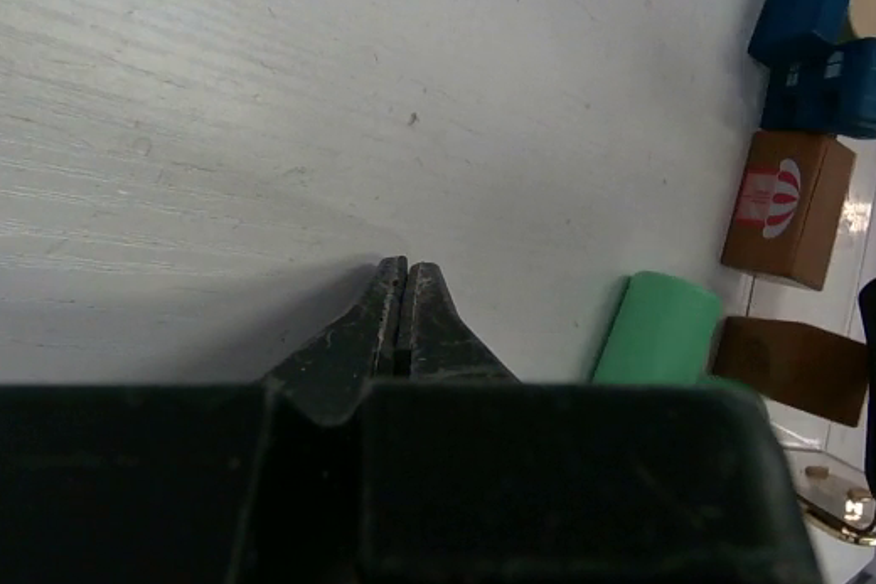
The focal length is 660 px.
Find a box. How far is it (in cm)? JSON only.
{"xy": [795, 177], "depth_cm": 25.7}
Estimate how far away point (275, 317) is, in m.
0.133
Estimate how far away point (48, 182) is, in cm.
10.2
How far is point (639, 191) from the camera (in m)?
0.223
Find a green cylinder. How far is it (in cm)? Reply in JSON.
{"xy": [657, 345], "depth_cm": 20.8}
